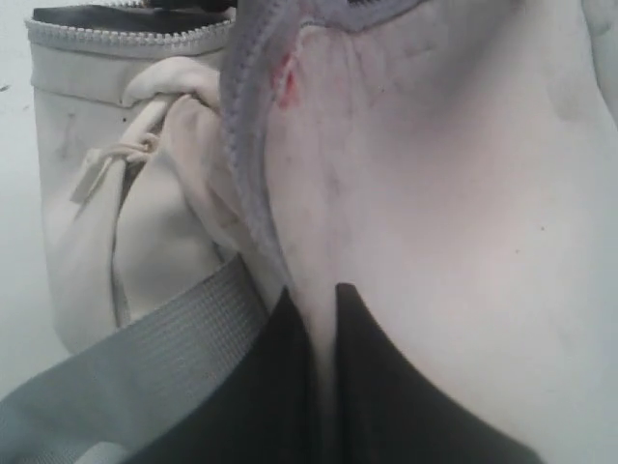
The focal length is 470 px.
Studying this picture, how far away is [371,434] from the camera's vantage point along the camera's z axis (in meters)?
0.063

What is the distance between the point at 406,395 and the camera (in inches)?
2.84

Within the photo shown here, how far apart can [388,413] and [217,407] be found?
0.025 meters

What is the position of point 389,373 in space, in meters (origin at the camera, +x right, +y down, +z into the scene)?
(0.013, 0.027, 0.079)

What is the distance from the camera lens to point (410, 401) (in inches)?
2.78

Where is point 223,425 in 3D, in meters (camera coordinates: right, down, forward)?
(-0.012, 0.029, 0.066)

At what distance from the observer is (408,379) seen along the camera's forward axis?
0.078m

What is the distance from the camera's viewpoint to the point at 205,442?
0.061m

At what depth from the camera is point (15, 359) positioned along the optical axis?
21.8 centimetres

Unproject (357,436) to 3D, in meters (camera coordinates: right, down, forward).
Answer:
(0.006, 0.029, 0.062)

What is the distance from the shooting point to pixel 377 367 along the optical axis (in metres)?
0.081

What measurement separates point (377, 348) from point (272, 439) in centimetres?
3.1

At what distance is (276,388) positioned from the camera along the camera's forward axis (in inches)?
3.00

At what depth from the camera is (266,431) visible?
64 mm
